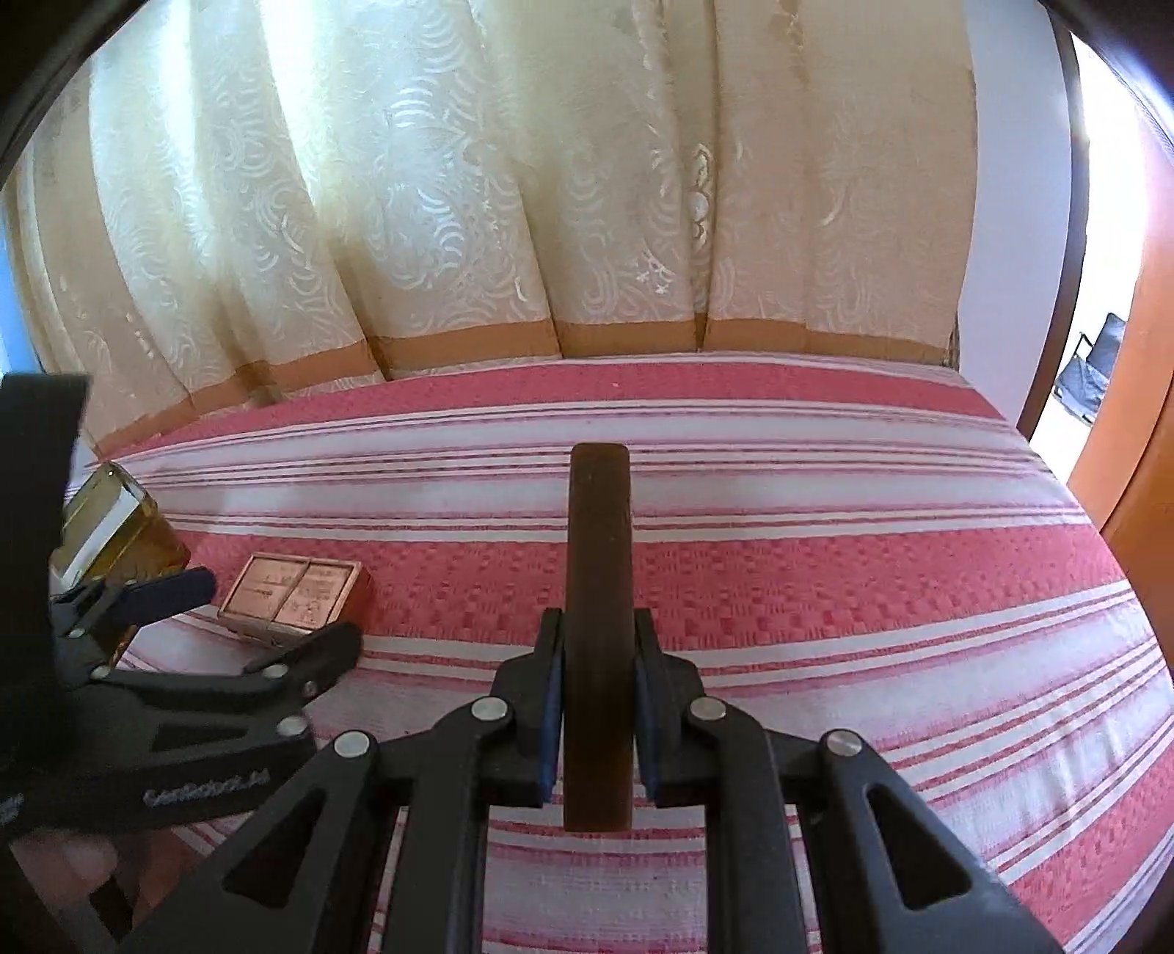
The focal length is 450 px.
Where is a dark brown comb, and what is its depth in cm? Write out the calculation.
Pixel: (599, 624)
Edge pixels: (563, 637), (635, 637)
Span in pixels = 635 - 563 = 72 px
True span ≈ 1.6 cm
Distance from the camera = focal length · true span / span in pixels = 450 · 1.6 / 72 = 10.0 cm
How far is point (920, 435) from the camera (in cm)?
23.8
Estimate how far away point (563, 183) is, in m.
0.24
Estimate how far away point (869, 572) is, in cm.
16.7
